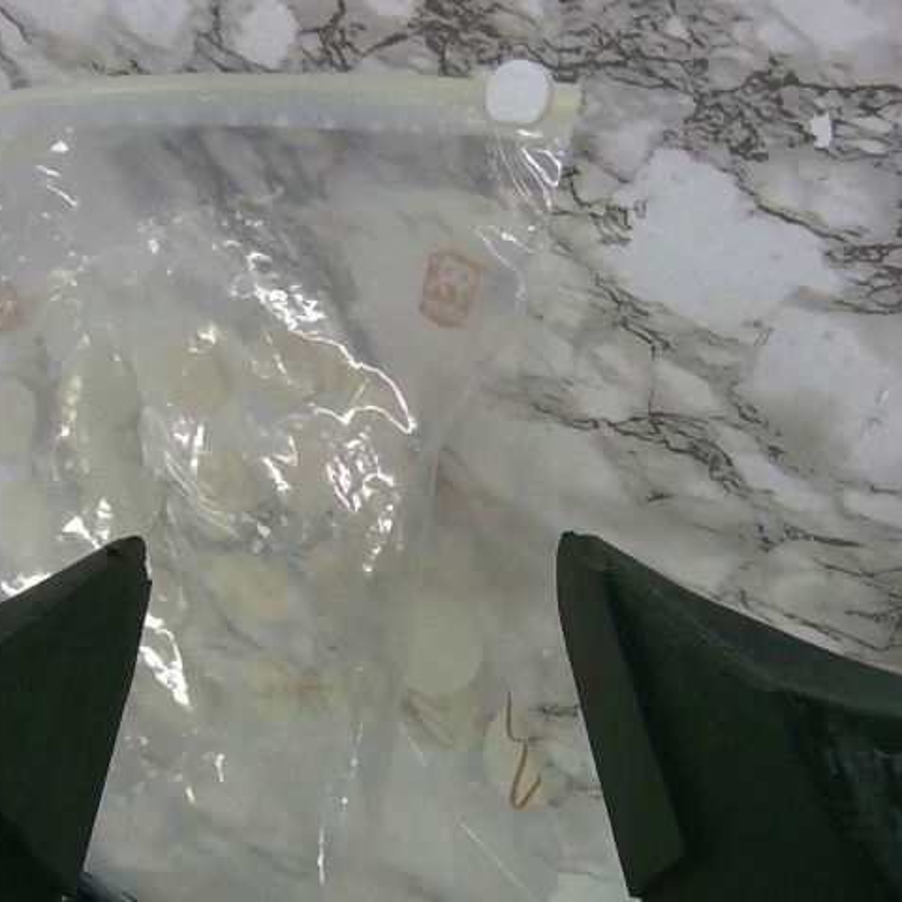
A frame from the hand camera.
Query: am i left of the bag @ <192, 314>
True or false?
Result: false
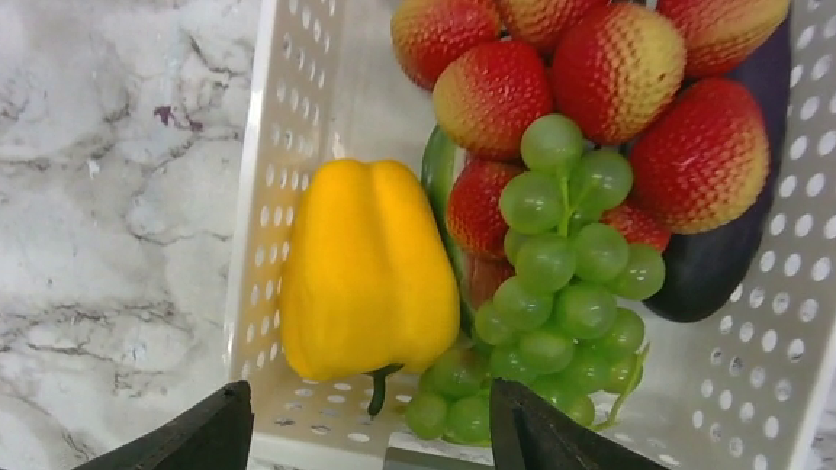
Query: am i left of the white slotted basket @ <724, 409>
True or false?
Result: true
